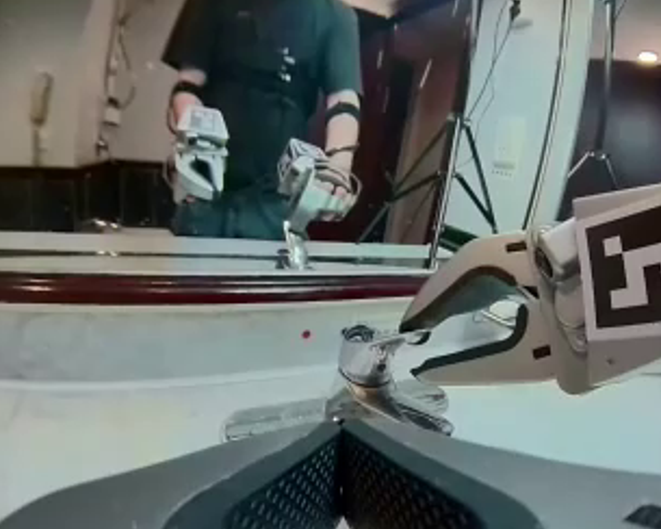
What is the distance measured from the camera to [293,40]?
75.8 centimetres

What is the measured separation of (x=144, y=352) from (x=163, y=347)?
0.071 ft

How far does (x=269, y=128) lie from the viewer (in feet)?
2.686

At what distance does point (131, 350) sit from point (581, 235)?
0.392 m

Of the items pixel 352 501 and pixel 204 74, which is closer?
pixel 352 501

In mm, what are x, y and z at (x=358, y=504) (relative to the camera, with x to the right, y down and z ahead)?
(9, 78, 93)

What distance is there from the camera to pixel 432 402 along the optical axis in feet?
1.248

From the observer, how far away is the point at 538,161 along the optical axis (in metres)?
0.828

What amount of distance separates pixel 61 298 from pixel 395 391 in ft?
1.111

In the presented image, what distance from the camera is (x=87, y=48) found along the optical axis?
1.134m

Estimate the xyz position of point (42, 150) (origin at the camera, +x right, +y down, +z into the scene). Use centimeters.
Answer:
(-134.8, -52.2, 119.0)

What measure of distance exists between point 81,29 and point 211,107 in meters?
1.129

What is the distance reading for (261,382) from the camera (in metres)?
0.373

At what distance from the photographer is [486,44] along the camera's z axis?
3.043 feet

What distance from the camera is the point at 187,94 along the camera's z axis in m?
0.684

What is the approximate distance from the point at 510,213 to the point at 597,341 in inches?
35.38

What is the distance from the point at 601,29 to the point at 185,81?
1.129 m

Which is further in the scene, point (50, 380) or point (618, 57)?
point (618, 57)

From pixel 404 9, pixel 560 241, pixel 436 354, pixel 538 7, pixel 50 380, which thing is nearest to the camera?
pixel 560 241

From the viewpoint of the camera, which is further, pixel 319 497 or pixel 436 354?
pixel 436 354

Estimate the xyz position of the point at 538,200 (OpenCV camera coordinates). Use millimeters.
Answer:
(598, -182, 833)

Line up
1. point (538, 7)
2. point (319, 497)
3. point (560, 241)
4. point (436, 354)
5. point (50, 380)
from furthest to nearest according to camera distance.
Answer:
point (538, 7) → point (436, 354) → point (50, 380) → point (560, 241) → point (319, 497)

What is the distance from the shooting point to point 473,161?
0.858m
